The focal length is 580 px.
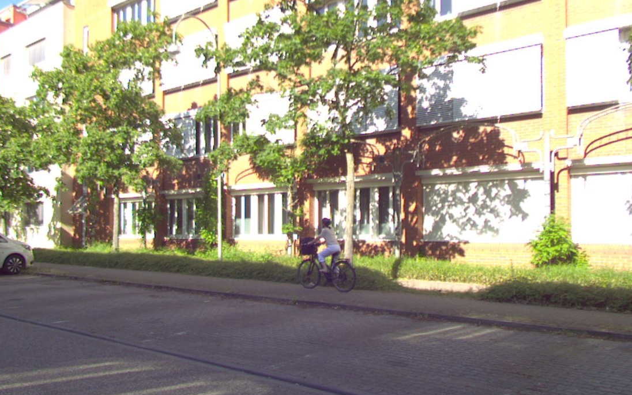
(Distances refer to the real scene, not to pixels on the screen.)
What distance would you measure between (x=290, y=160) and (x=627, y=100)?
11349 millimetres

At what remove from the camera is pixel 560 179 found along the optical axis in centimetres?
1637

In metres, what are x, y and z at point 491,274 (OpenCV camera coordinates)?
(4.82, 2.08, 16.04)

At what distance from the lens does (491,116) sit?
17.5 metres

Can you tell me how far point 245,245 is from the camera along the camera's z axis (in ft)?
79.0

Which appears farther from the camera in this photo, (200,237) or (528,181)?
(200,237)

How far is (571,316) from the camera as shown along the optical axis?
969 centimetres

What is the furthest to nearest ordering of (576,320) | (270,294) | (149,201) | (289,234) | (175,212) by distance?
(175,212)
(149,201)
(289,234)
(270,294)
(576,320)

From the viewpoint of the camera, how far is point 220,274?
676 inches

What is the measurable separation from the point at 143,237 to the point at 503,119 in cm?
1710

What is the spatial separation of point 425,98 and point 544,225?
534 centimetres

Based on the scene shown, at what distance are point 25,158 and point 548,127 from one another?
72.5 ft

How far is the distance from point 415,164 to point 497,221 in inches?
125

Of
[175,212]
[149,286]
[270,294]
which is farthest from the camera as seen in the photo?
[175,212]

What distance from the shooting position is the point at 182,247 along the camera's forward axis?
26.8 metres

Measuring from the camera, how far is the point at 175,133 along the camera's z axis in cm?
2338

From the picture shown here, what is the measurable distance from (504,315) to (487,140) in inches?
358

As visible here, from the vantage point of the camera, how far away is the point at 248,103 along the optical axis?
1532 centimetres

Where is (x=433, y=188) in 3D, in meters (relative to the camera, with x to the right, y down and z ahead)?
(3.85, -0.26, 19.12)

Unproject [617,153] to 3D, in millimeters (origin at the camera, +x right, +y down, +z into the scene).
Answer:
(7969, -1130, 15628)

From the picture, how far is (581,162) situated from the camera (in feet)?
52.4

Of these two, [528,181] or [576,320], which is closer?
[576,320]

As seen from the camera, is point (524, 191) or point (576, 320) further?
point (524, 191)
